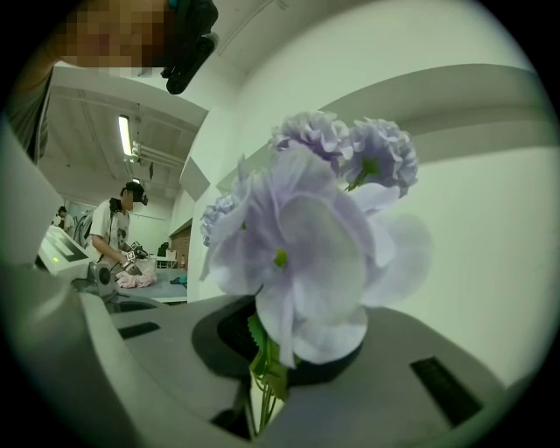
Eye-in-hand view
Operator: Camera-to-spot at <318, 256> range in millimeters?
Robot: Approximately 67 mm.
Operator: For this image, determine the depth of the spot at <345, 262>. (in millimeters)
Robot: Somewhere near 62 mm.
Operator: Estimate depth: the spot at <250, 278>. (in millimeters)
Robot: Its depth is about 79 mm.
